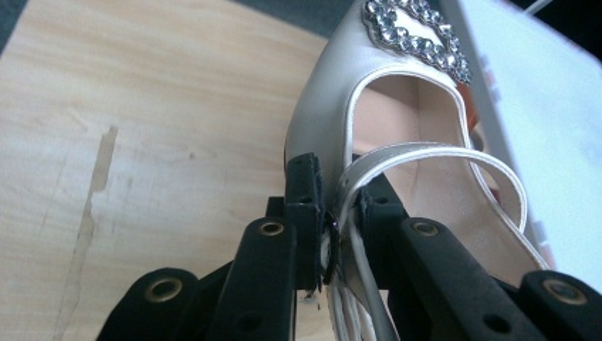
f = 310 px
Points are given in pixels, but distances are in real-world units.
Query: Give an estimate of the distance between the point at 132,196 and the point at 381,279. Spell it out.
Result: Twenty-one centimetres.
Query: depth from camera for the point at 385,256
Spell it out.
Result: Eight centimetres.
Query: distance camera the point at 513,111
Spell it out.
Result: Nineteen centimetres.
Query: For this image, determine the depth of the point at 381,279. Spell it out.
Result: Eight centimetres.
